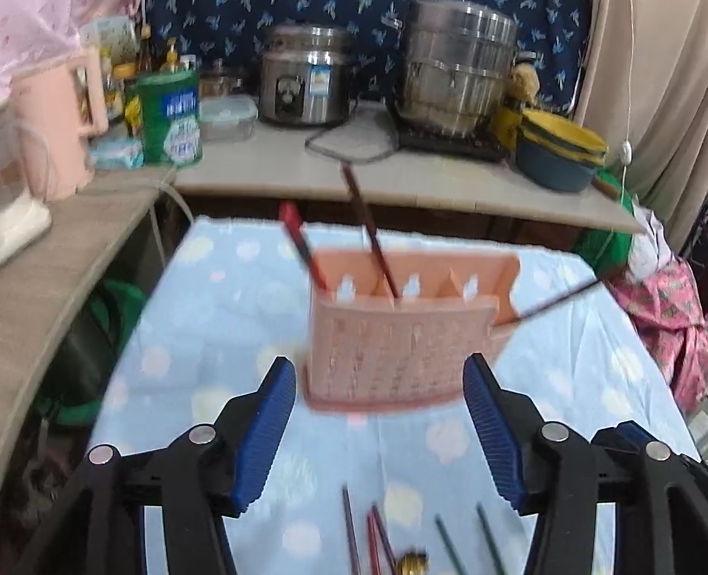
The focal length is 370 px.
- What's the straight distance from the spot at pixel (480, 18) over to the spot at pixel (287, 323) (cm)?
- 71.3 centimetres
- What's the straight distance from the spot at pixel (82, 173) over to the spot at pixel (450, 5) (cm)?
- 80.6 centimetres
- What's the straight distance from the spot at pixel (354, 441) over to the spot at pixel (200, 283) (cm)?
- 27.1 centimetres
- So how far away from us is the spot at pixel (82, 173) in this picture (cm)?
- 51.3 centimetres
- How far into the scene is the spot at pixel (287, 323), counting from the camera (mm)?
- 410 millimetres
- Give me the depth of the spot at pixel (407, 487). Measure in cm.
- 28.5 centimetres
